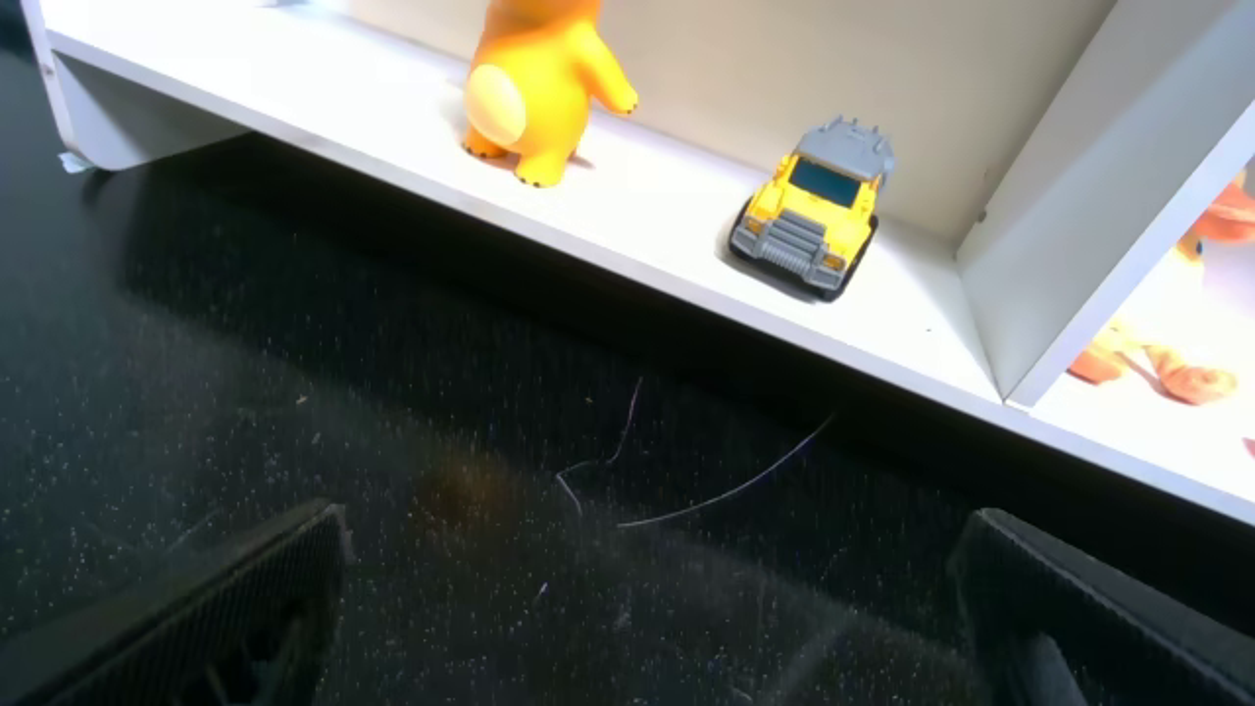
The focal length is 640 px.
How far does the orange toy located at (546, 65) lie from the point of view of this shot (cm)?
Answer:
30.3cm or so.
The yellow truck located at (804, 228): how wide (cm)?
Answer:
It measures about 5.3cm.
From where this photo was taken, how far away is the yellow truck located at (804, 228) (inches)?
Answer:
Around 11.4in.
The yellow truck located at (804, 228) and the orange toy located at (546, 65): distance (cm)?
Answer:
Just about 14.5cm.
